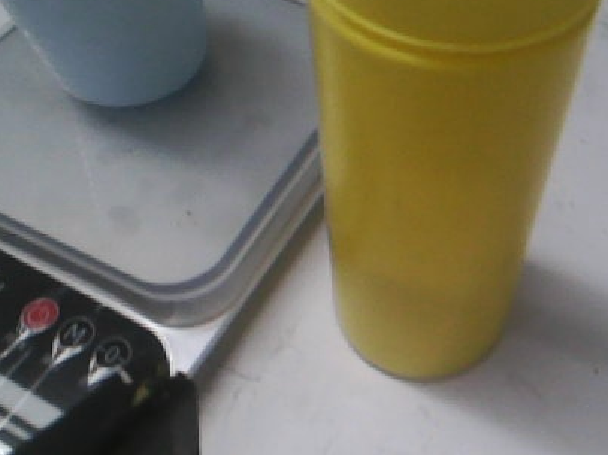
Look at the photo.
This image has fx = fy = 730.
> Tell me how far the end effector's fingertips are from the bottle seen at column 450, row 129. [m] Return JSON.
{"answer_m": 0.060}
